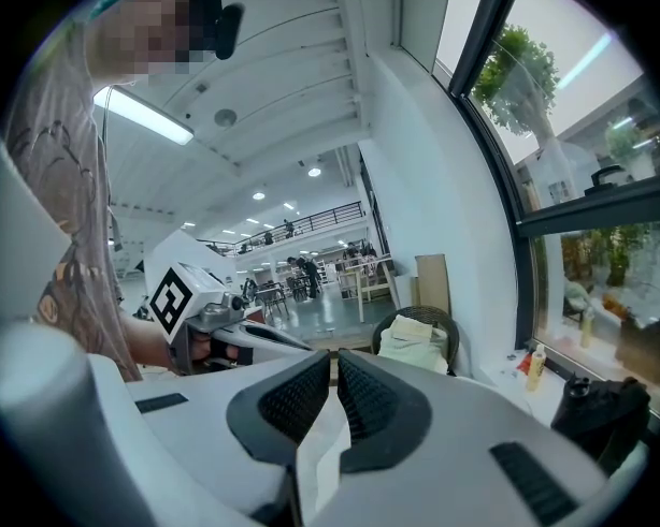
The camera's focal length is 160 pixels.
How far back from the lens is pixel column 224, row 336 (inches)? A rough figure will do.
~5in
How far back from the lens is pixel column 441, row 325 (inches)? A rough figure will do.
~34in
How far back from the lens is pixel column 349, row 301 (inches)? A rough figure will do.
~132in
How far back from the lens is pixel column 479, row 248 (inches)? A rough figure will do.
~23in
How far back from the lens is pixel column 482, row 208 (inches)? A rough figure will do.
~22in
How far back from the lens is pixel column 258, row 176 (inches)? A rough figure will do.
~82in
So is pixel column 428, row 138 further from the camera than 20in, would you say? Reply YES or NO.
YES
